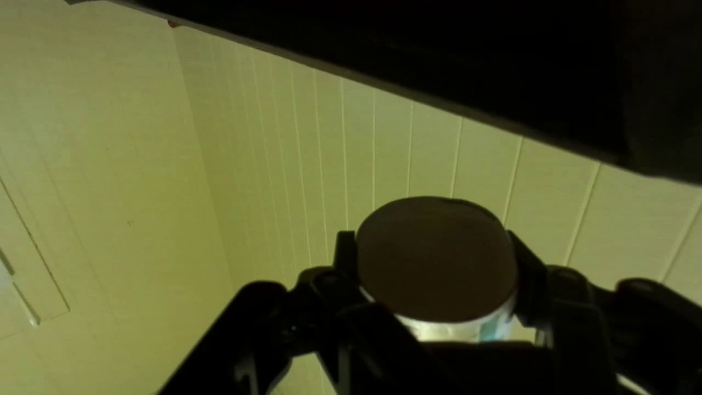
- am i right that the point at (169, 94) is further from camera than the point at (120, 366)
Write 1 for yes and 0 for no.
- 0
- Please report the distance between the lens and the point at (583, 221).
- 0.43 metres
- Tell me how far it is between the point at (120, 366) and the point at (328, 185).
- 1.35 metres
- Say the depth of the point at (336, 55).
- 0.17 metres
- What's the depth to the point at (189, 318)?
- 1.69 metres
